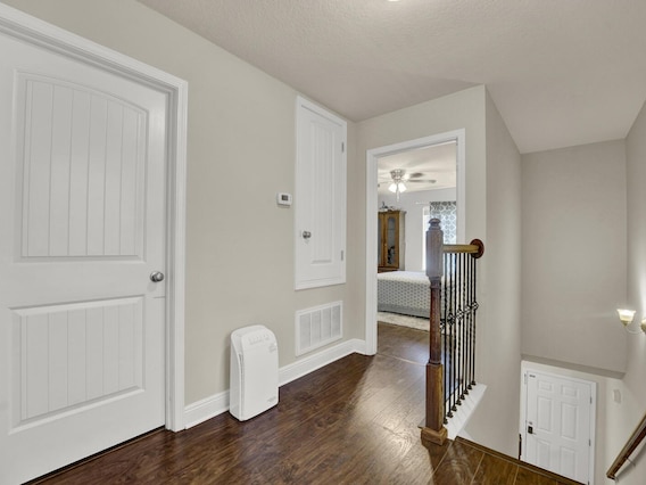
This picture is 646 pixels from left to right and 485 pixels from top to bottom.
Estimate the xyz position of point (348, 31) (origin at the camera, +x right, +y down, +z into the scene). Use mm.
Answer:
(149, -1252, 1923)

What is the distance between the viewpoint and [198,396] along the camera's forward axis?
195cm

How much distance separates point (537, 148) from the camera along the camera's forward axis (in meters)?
4.54

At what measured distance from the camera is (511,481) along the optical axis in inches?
62.1

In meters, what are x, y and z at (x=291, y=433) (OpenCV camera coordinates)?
(-0.19, 1.11, 1.88)

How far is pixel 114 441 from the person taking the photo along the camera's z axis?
165 centimetres

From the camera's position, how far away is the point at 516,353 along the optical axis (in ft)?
13.9

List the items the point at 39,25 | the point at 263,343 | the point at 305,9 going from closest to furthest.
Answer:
the point at 39,25 → the point at 305,9 → the point at 263,343

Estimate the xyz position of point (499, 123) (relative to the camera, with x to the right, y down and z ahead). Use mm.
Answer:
(1719, -1159, 3222)

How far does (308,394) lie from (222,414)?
2.06ft

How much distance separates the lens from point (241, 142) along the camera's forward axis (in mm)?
2202

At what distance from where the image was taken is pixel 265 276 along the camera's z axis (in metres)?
2.39

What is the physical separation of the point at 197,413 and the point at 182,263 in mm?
921

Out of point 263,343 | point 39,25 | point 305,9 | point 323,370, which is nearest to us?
point 39,25

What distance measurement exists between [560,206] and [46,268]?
17.8ft

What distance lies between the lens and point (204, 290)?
1.99 meters

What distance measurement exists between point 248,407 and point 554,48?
9.82 ft

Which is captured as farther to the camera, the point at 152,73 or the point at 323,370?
the point at 323,370

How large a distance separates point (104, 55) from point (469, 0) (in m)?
1.86

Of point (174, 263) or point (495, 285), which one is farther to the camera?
point (495, 285)

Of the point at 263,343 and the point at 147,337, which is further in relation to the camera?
the point at 263,343

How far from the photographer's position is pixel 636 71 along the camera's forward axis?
97.3 inches

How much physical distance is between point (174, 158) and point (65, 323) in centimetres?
101
